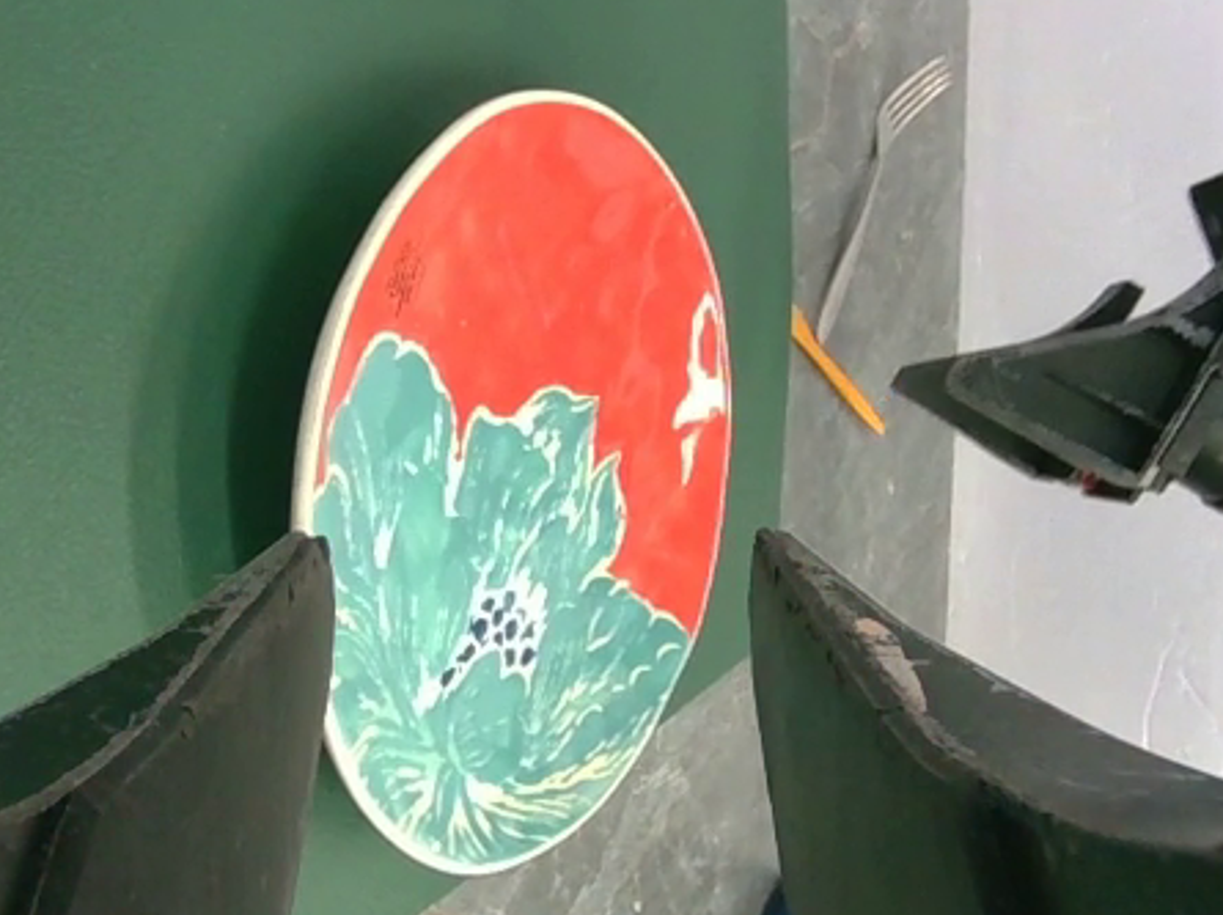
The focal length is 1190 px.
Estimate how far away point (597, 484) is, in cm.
38.7
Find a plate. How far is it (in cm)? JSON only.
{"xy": [512, 427], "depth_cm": 34.3}
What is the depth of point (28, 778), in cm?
7.5
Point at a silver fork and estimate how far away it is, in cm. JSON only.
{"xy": [916, 92], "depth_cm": 68.3}
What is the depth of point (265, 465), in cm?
27.8
